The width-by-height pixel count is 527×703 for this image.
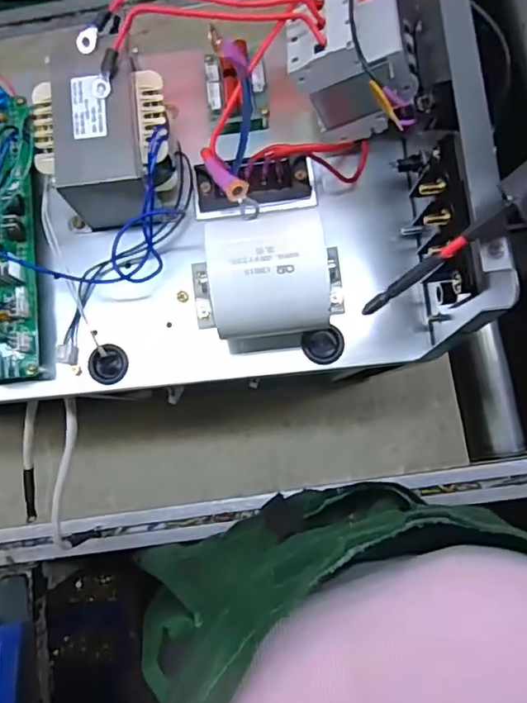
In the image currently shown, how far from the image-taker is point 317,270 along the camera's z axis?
0.34 m

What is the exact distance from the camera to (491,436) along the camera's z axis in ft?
2.22

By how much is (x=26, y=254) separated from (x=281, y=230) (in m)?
0.19

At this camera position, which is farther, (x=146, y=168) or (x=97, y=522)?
(x=97, y=522)

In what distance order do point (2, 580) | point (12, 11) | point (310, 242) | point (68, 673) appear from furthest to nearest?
point (68, 673) > point (12, 11) > point (2, 580) > point (310, 242)

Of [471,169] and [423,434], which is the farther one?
[423,434]

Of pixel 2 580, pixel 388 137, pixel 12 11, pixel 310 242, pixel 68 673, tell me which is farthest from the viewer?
pixel 68 673

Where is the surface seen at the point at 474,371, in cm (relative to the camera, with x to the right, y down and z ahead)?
(24.4, 2.2, 68.4)

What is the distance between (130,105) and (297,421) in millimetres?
404

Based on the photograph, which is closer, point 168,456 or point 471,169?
point 471,169

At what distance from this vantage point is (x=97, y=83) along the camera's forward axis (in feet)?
1.12

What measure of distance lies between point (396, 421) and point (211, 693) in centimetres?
45.8

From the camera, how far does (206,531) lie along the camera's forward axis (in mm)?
644

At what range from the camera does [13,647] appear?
57.8 cm

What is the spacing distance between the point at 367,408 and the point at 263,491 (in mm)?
150

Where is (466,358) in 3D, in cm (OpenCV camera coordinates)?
(23.6, 0.7, 68.5)

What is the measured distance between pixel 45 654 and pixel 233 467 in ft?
0.93

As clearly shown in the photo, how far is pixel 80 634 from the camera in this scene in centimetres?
97.4

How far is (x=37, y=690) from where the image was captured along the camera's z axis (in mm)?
609

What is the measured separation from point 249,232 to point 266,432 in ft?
1.16

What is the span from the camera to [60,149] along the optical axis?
0.34 m

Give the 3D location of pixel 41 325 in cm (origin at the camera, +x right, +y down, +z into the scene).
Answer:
(-16.5, -2.0, 41.4)

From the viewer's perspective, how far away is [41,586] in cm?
63.4
